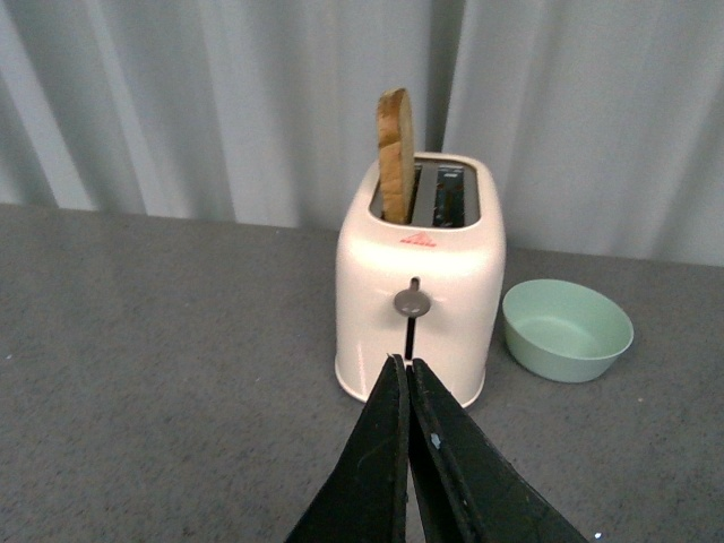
**how far between pixel (x=499, y=51) and pixel (x=158, y=42)
Use millimetres.**
413

**how far between pixel (x=485, y=318) and pixel (x=528, y=109)
Use millimetres.**
331

**how far between pixel (x=534, y=231) and pixel (x=102, y=101)
Use millimetres.**
628

**From the camera, how far is pixel (x=534, y=231)? Use millimetres.**
630

**pixel (x=595, y=190) vs pixel (x=485, y=318), which is further away**
pixel (x=595, y=190)

**What depth does the camera see pixel (x=102, y=101) at? Use millimetres.**
620

